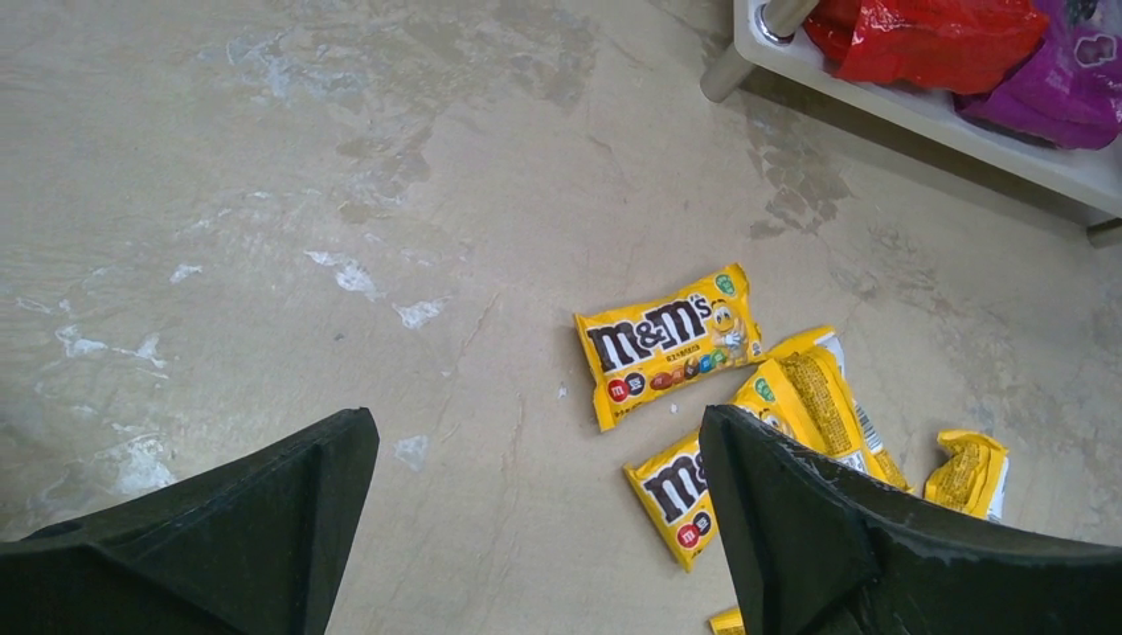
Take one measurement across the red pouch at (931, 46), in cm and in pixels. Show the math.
True size ≈ 12.9 cm
Edges: (818, 46), (1035, 46)
Apparent size = 1035 - 818 = 217 px
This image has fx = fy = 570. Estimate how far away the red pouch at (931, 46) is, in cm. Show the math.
Depth = focal length · true size / apparent size = 570 · 12.9 / 217 = 33.9 cm
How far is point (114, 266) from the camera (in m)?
0.249
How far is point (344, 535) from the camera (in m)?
0.128
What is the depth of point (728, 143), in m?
0.408
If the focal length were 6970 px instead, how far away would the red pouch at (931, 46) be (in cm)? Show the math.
Depth = focal length · true size / apparent size = 6970 · 12.9 / 217 = 414.3 cm
